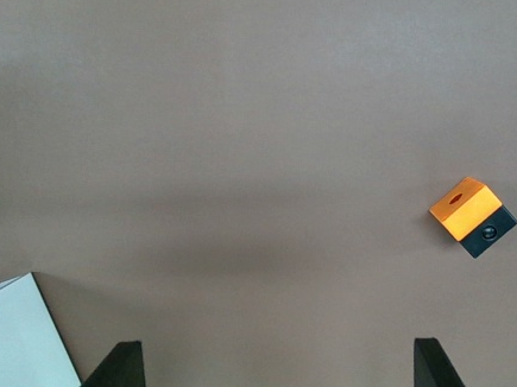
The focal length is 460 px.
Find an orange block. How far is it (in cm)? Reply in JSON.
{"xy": [471, 201], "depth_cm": 56.8}
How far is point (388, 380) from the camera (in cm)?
69.0
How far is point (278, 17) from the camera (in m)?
0.605
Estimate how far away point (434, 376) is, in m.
0.124
